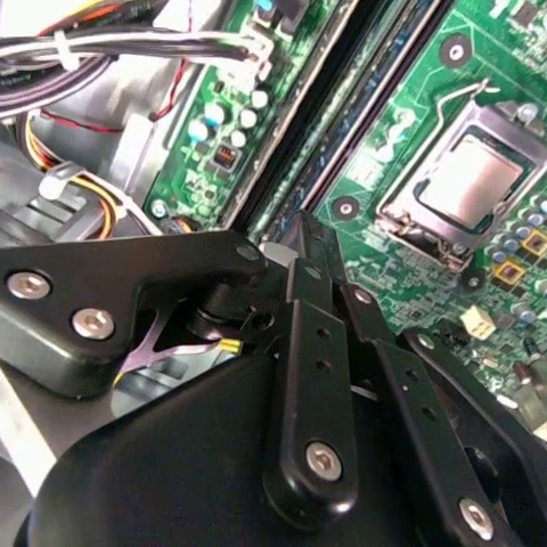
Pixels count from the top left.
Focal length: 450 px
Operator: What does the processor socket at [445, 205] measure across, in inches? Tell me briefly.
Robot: Approximately 2.6 in.
